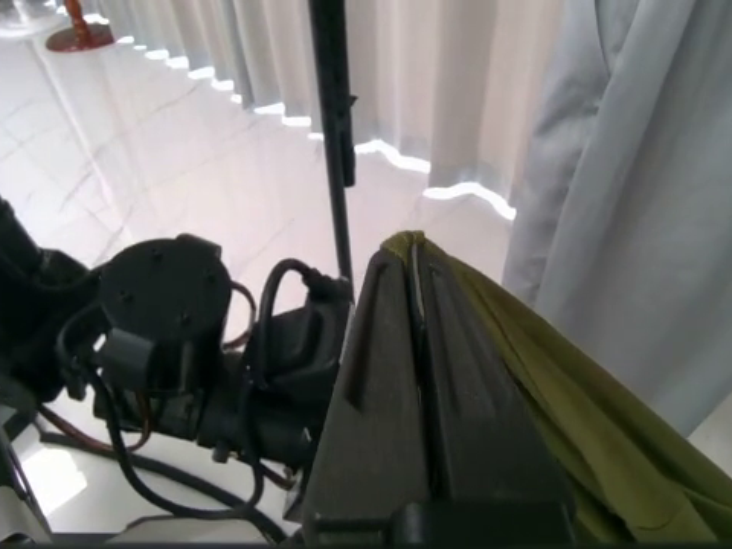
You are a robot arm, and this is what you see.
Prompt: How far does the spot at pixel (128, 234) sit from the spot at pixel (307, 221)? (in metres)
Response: 0.53 m.

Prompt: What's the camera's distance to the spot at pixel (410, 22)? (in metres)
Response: 1.32 m.

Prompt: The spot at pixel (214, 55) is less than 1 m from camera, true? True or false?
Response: False.

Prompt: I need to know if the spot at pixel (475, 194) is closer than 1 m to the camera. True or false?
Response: False.

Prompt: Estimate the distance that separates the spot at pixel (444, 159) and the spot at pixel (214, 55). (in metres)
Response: 1.25 m.

